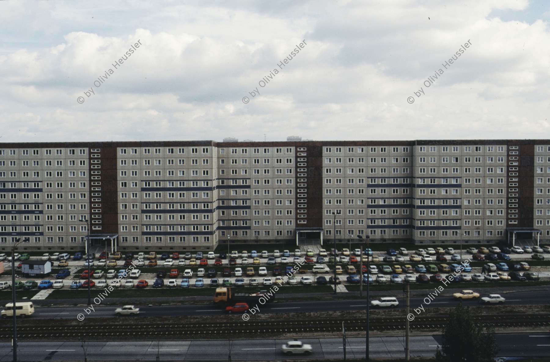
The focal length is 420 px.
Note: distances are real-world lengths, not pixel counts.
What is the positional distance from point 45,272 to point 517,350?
6706 centimetres

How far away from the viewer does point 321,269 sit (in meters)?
69.9

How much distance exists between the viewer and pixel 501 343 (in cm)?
4081

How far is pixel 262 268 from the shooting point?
70.4 metres

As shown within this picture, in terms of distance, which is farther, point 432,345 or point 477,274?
point 477,274

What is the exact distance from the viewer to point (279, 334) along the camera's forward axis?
4344cm

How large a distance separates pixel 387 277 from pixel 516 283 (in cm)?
1859

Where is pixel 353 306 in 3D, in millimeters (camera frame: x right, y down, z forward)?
(9757, 15676, 52094)

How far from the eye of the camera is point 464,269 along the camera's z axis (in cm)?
6894

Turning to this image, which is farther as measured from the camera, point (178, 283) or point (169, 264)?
point (169, 264)

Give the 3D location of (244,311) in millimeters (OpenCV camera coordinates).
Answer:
(-3617, 15735, 50094)

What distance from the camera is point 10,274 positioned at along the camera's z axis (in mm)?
71062

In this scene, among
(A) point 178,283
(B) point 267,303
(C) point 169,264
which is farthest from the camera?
(C) point 169,264

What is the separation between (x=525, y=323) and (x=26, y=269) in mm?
71859

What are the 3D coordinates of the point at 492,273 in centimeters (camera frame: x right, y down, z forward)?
(3397, 1449, 6512)

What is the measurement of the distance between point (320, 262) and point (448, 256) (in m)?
25.3

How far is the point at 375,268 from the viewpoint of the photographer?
69625 mm

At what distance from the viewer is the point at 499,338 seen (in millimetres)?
42281

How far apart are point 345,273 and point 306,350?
103ft

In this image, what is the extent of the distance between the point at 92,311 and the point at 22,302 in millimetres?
8755

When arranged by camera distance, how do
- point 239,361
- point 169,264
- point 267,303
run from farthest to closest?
point 169,264
point 267,303
point 239,361

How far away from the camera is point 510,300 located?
54.3 metres

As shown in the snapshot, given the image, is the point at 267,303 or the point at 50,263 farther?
the point at 50,263
